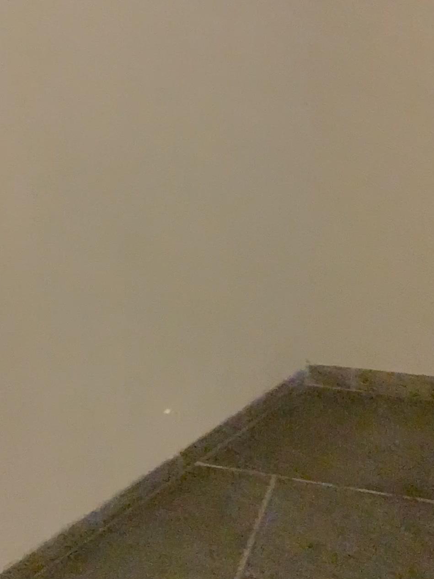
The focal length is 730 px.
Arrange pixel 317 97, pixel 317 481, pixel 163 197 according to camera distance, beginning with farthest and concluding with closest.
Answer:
pixel 317 97 > pixel 317 481 > pixel 163 197

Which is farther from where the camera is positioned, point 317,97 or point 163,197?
point 317,97

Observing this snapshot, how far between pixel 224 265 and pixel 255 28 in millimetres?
685

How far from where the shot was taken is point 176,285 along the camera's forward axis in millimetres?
1989

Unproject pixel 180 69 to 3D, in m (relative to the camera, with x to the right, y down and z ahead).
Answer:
(-0.09, -0.56, 1.82)

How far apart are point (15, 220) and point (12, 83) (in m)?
0.28

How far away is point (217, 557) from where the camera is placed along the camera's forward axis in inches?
71.0

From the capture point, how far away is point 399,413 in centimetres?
239

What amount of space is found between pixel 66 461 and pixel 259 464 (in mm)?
606

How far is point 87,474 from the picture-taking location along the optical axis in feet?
6.13

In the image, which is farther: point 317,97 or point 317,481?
point 317,97

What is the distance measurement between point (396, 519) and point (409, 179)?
1012 mm

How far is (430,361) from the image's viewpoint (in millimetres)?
2505

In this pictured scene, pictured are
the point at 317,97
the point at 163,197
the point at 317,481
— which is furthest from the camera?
the point at 317,97

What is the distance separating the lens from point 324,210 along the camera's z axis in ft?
7.85

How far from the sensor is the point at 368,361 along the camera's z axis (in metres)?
2.56

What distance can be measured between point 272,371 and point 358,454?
43 cm

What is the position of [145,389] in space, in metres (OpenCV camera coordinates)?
(-0.19, 0.27, 1.99)

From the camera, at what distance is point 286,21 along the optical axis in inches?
84.7

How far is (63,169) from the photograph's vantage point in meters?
1.60

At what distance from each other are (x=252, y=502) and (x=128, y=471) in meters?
0.34

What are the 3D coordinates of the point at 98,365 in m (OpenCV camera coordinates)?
(-0.30, 0.19, 1.82)
